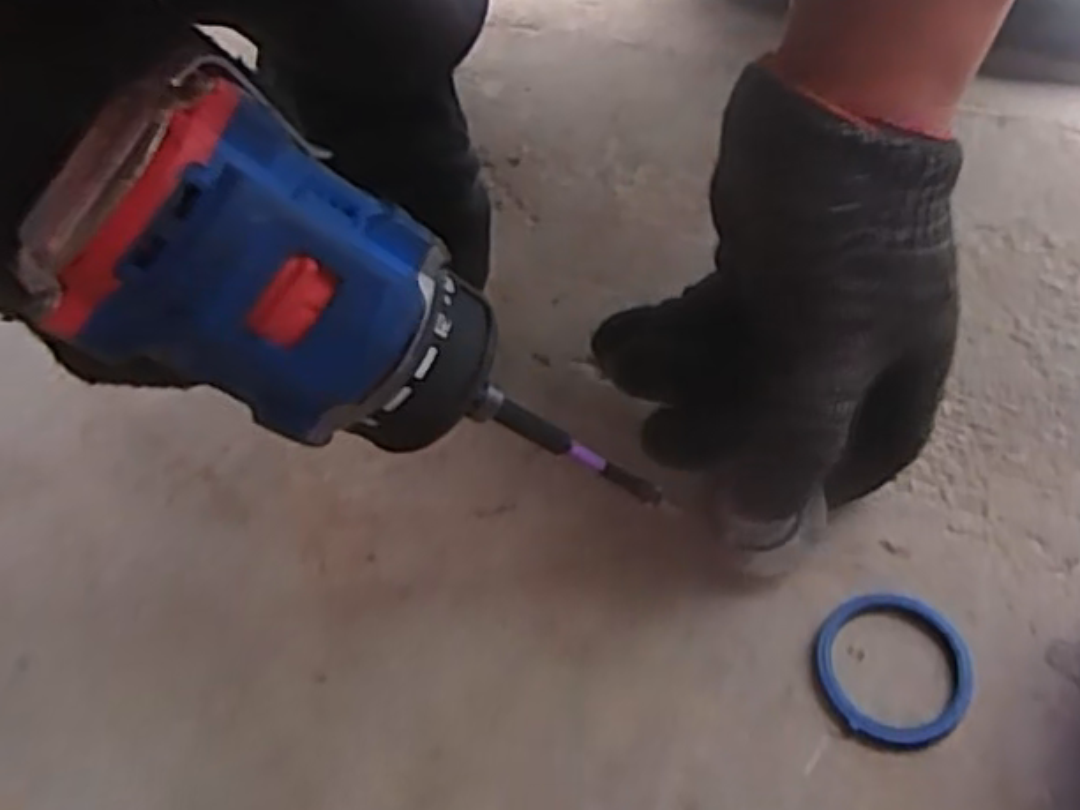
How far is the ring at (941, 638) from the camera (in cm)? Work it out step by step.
Edge pixels: (811, 671), (973, 671)
Actual span ≈ 5.0 cm
Apparent span = 973 - 811 = 162 px
Focal length ≈ 1010 px
Depth = focal length * actual span / apparent span = 1010 * 5.0 / 162 = 31.2 cm
